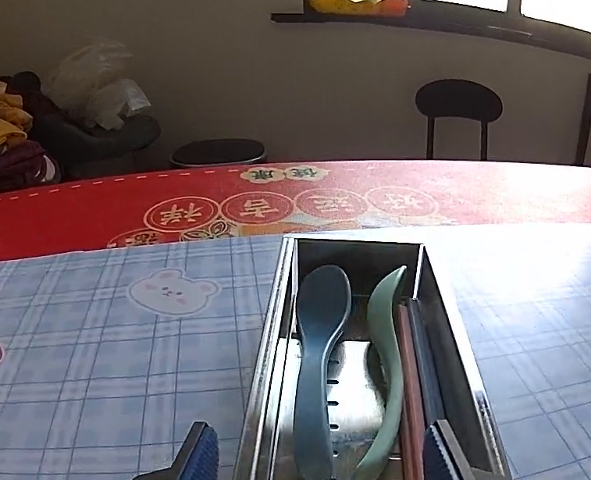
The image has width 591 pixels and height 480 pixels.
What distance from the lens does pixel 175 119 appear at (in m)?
1.22

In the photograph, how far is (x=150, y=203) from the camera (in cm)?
48.0

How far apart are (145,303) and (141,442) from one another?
0.407 feet

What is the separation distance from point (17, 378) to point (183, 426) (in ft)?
0.38

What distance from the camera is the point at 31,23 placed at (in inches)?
41.14

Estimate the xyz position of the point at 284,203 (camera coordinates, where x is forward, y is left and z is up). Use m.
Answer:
(0.473, 0.011, 0.036)

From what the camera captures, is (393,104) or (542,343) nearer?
(542,343)

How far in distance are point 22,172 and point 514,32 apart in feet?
4.38

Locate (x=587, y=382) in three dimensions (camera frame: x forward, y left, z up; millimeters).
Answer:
(234, -170, -78)

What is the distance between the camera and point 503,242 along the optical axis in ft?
1.31

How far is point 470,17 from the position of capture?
51.75 inches

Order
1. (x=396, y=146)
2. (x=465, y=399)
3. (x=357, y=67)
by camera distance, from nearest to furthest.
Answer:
(x=465, y=399)
(x=357, y=67)
(x=396, y=146)

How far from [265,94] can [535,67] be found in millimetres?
838

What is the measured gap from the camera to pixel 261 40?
1.18 metres

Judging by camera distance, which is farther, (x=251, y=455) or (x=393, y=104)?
(x=393, y=104)

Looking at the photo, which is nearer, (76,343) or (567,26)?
(76,343)

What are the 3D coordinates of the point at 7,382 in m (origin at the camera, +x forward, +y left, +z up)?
(0.238, 0.171, -0.077)

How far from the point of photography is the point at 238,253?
376 mm

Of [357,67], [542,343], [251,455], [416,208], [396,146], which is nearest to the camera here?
[251,455]

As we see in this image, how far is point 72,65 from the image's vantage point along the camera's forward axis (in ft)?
3.09

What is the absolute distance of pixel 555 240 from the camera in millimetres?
409

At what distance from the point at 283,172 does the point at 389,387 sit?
1.237 feet

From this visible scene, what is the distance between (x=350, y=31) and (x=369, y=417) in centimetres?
118.3
